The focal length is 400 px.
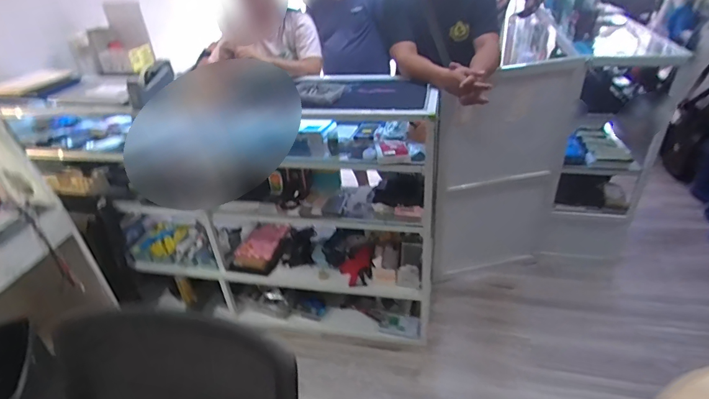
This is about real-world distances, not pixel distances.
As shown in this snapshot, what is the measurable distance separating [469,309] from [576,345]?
0.45m

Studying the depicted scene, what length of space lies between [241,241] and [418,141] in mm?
1004

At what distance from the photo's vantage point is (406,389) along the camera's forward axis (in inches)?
63.47

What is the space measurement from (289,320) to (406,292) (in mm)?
593

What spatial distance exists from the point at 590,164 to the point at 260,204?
1527 mm

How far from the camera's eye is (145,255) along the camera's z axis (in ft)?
5.98

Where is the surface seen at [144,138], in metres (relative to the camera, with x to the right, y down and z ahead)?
(-0.889, -0.256, 1.702)

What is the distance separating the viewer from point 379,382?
1.63 metres

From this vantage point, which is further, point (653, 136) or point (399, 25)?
point (653, 136)

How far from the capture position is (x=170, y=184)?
187.0 cm

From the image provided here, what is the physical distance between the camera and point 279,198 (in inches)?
69.50

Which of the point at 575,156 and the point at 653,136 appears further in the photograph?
the point at 653,136

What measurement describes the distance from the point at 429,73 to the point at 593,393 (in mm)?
1331

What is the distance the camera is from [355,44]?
1.92 metres

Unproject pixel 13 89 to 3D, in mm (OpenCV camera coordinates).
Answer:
(-1148, -372, 1356)

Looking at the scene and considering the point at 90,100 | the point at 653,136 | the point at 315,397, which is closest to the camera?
the point at 90,100

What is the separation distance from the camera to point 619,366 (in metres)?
1.58

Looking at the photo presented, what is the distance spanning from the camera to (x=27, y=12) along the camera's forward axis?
65.32 inches

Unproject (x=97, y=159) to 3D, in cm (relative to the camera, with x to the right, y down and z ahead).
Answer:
(-115.2, -17.9, 180.2)

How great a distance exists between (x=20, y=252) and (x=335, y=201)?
3.496ft

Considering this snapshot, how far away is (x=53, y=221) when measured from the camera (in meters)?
1.41

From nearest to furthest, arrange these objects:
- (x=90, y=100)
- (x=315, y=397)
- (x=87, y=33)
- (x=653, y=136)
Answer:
(x=90, y=100) < (x=315, y=397) < (x=87, y=33) < (x=653, y=136)

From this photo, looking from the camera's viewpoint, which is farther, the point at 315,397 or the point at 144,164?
the point at 144,164
